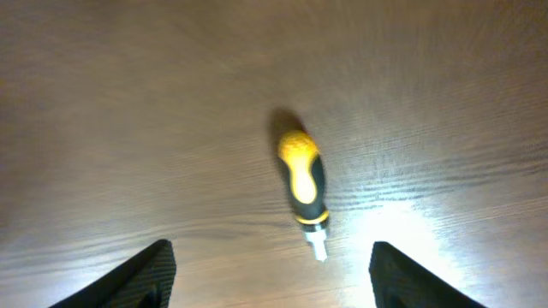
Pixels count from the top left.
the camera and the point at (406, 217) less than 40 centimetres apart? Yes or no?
Yes
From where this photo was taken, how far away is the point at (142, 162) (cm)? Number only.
22.2
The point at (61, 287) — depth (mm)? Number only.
265
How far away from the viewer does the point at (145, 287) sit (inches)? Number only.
2.9
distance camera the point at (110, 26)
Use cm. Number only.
19.1
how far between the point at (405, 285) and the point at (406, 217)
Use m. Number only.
0.178
